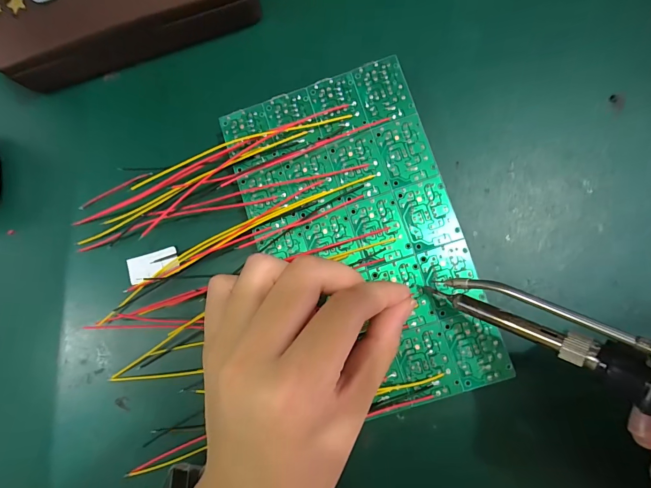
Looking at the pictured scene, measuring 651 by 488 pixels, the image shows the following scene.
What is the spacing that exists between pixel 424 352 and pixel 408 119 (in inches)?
4.69

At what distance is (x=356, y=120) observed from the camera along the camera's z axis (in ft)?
0.610

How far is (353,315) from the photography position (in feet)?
0.438

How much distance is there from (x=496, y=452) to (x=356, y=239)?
0.435 ft

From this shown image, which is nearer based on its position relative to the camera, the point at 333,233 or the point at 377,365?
the point at 377,365

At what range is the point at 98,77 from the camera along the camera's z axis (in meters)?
0.216

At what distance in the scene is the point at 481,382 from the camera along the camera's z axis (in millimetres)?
168

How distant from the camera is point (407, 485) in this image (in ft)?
0.611

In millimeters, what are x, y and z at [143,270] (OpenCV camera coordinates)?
(-105, 15, 201)

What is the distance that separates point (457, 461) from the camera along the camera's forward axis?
7.21 inches

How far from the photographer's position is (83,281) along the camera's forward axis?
210 millimetres

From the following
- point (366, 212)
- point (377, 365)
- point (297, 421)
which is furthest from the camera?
point (366, 212)

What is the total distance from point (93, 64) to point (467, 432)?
0.962 feet

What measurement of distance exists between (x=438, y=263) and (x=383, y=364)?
0.058 metres

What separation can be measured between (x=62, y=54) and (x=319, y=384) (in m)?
0.219

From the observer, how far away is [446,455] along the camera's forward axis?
0.601 ft

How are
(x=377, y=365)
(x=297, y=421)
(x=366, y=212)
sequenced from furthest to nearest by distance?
(x=366, y=212) → (x=377, y=365) → (x=297, y=421)

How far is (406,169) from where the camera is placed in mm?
181

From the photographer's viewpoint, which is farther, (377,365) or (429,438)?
(429,438)

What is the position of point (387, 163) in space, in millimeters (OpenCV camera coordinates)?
(32, -42, 182)

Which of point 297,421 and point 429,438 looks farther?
point 429,438

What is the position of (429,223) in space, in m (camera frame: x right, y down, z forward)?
(0.053, -0.011, 0.177)

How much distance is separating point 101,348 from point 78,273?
4.7 cm
